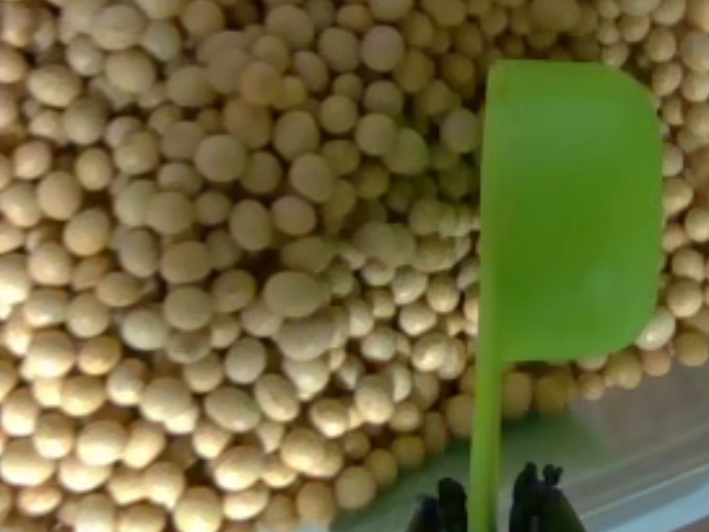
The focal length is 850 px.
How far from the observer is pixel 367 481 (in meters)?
0.14

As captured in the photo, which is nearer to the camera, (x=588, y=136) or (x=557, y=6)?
(x=588, y=136)

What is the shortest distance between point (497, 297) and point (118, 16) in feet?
0.22

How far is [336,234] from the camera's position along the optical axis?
0.438ft

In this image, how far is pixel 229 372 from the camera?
13.2 cm

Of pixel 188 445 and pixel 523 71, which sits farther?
pixel 188 445

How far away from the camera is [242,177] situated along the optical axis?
0.13 m

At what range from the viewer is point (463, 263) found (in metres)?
0.14

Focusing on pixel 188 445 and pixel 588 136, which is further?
pixel 188 445

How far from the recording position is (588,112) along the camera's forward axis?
0.11m

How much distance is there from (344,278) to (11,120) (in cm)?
5.2

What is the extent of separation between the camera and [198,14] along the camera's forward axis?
12.9cm

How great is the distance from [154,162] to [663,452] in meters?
0.09

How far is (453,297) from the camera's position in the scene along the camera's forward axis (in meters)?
0.14

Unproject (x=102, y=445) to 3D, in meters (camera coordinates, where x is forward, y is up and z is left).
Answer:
(0.127, -0.026, 0.036)

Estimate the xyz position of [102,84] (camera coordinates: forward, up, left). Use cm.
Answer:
(13.0, 2.7, 3.6)

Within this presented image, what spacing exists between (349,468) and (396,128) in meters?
0.06

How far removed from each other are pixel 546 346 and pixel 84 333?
6.6 cm

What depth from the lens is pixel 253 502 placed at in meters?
0.13

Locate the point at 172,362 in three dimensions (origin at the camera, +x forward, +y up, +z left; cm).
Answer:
(13.1, -1.4, 2.7)
